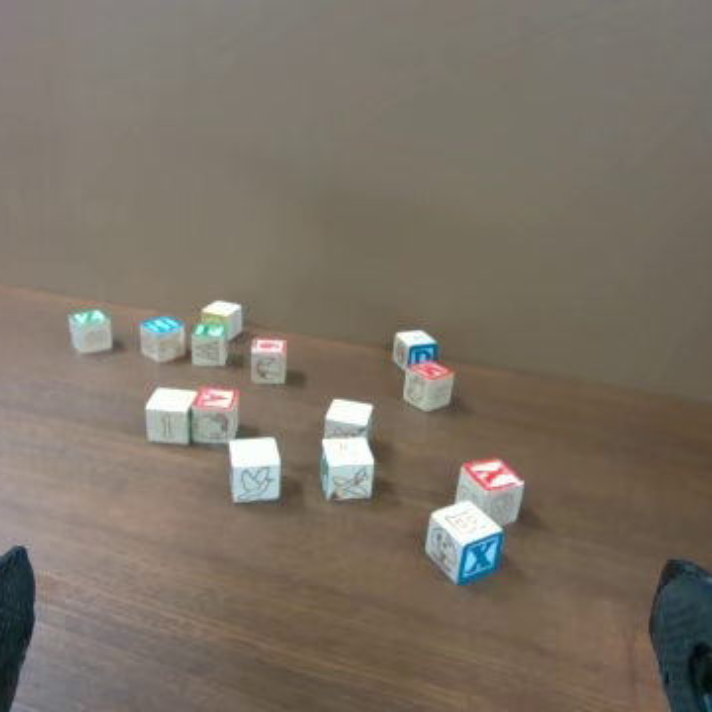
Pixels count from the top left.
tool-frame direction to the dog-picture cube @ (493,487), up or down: Down.
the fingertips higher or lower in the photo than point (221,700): Higher.
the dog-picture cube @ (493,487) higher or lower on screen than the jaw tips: Higher.
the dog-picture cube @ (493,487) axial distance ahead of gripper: 9.9 inches.
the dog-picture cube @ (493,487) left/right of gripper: Right.
